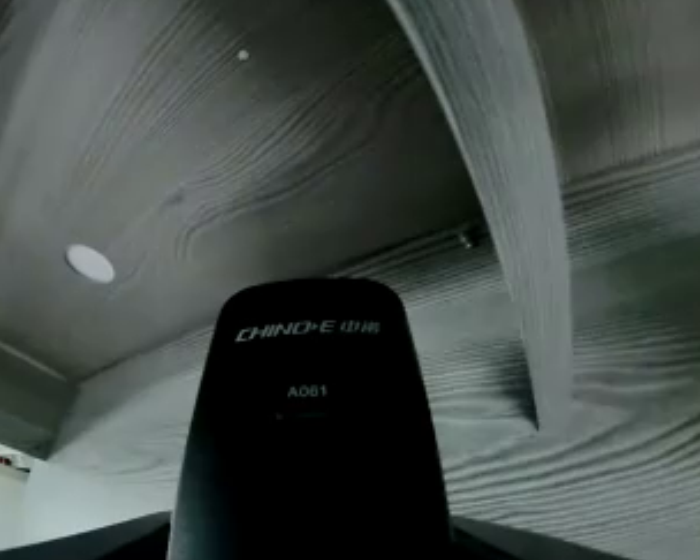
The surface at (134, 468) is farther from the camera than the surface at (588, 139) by 2.8 inches.
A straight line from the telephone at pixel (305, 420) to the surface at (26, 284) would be 14.4 inches long.
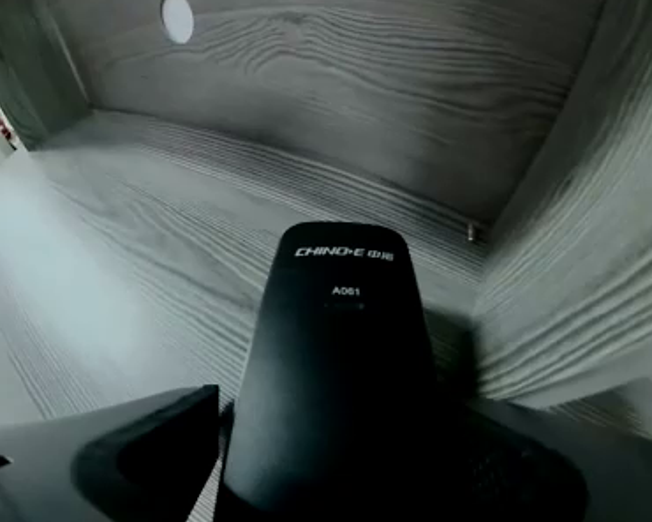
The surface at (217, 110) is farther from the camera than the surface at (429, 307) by 3.4 inches.
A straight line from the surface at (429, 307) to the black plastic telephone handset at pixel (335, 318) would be 2.5 inches long.
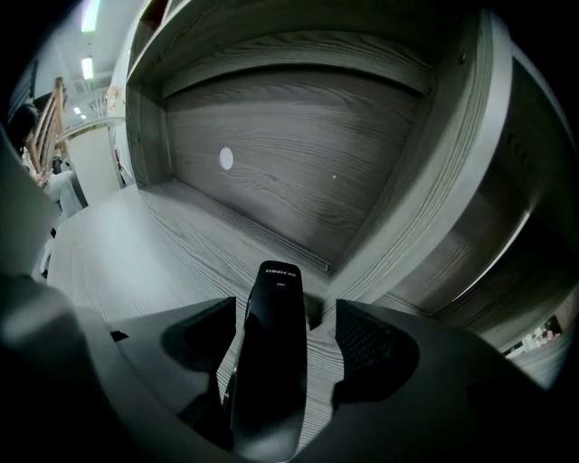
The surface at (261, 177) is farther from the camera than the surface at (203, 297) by 3.4 inches.
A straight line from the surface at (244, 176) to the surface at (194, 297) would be 8.9 inches long.
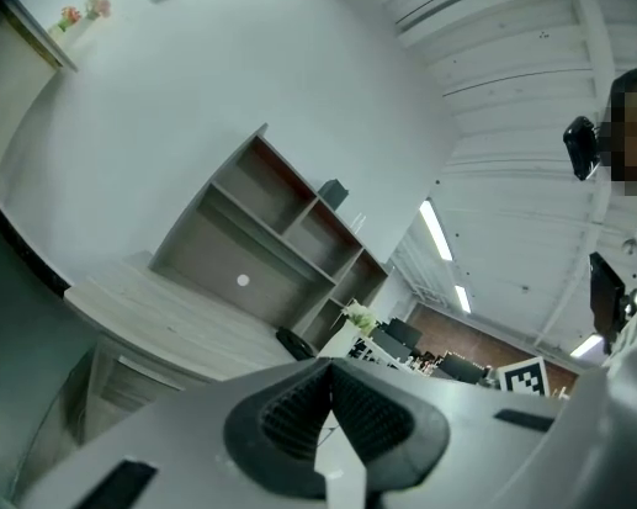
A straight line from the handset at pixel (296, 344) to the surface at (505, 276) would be 141.5 inches long.
